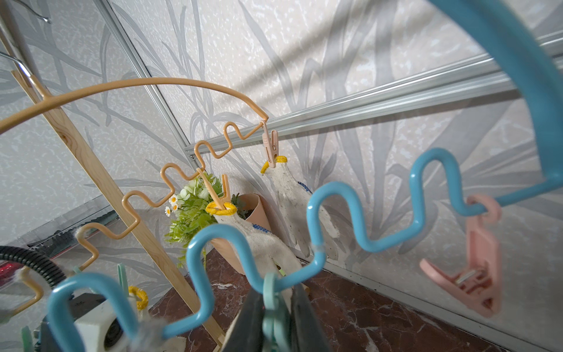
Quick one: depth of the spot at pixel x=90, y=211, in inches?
The camera is 25.3 inches from the spot at pixel x=90, y=211.
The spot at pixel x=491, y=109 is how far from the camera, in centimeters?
Roughly 21.1 centimeters.
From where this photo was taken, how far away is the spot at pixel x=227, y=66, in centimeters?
About 44.4 centimeters.
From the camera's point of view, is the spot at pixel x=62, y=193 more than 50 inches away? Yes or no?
No
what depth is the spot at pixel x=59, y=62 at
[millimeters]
Approximately 596 millimeters.
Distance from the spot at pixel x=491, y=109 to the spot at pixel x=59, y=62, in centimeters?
Around 99.4 centimeters.
